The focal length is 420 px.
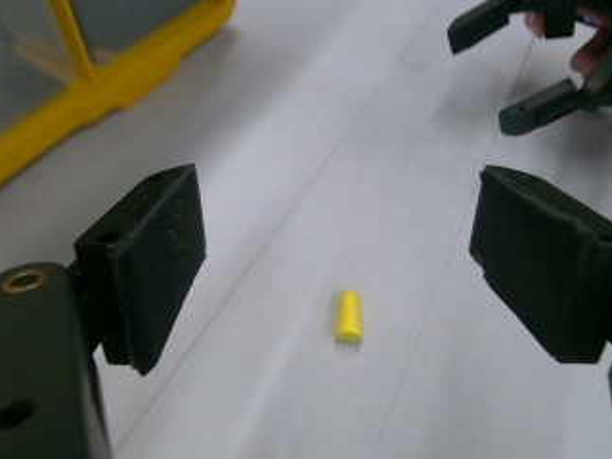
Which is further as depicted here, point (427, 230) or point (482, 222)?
point (427, 230)

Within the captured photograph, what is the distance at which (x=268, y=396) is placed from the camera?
18.3 centimetres

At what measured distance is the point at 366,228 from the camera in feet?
0.790

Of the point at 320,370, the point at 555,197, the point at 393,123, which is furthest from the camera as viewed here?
the point at 393,123

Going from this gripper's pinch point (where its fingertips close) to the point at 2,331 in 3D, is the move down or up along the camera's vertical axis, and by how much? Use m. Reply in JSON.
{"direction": "down", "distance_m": 0.019}

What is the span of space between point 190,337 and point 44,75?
188 mm

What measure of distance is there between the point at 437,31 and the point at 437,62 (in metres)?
0.051

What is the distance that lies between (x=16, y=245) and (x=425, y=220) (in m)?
0.222

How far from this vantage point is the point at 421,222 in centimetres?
24.8

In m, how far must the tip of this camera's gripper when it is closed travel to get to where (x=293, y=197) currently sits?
0.141

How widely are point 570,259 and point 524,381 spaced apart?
0.514 ft

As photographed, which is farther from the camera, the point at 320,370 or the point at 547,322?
the point at 320,370

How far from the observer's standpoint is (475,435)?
18.4cm

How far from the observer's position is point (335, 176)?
26.1 centimetres

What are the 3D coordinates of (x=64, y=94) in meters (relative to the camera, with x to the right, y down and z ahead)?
(-0.138, -0.077, 0.237)

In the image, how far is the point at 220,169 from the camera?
0.828 feet

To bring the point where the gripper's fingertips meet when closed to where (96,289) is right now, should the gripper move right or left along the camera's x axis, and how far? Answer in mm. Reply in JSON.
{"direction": "left", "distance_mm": 44}

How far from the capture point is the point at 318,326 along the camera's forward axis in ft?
0.670

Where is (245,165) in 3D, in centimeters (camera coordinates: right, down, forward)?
(-3.7, -4.0, 25.7)

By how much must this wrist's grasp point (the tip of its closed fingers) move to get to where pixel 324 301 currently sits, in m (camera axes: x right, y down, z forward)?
(0.004, 0.041, 0.105)

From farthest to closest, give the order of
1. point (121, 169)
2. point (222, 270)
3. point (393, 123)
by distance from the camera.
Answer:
point (393, 123)
point (121, 169)
point (222, 270)

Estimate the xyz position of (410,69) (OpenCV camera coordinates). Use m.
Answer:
(0.085, -0.130, 0.336)

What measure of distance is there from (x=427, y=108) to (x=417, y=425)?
0.223 meters

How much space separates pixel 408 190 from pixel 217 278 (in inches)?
5.15

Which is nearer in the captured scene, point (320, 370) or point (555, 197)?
point (555, 197)

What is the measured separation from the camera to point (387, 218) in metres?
0.247

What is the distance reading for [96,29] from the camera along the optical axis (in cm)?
23.6
